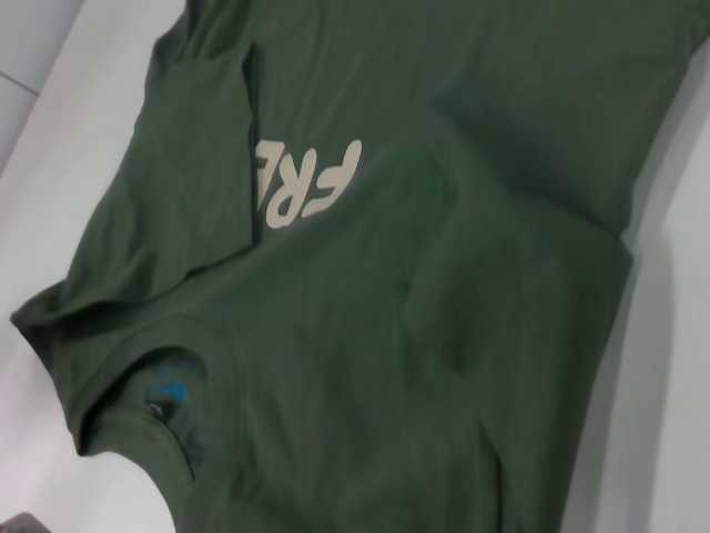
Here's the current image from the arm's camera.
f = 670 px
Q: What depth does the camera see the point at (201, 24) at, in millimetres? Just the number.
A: 559
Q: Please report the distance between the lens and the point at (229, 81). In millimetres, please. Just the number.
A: 498
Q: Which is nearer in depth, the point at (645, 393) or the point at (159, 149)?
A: point at (645, 393)
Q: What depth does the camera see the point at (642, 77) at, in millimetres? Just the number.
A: 263
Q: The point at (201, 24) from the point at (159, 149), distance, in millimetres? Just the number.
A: 119
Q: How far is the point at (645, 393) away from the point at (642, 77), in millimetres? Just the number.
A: 122
